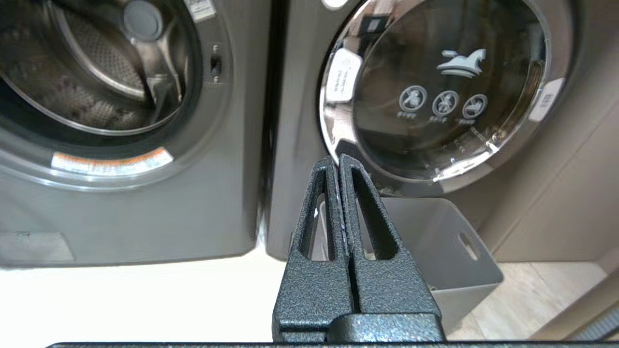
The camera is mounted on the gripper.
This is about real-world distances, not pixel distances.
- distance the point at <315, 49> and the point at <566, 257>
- roughly 1174 millimeters
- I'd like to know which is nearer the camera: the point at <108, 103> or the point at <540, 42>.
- the point at <540, 42>
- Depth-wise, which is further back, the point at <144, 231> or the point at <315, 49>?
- the point at <144, 231>
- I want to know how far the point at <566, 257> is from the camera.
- roughly 1122 millimeters
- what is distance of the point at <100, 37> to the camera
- roughly 1013 millimeters
